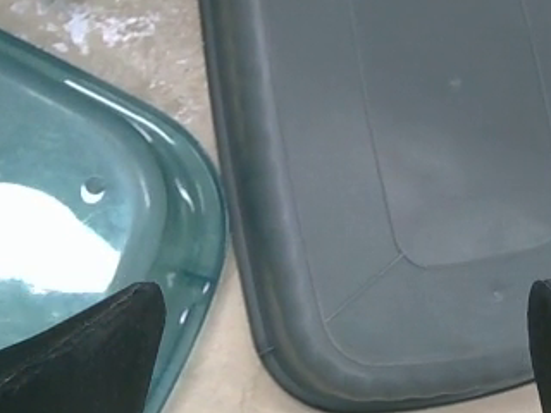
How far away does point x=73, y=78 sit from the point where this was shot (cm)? It's roughly 38.0 cm from the lens.
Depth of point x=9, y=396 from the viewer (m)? Maybe 0.093 m.
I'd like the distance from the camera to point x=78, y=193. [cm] I'd say 34.8 cm.
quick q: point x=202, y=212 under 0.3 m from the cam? No
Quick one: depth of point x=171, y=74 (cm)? Its depth is about 40.9 cm.
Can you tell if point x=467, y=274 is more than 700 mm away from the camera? No
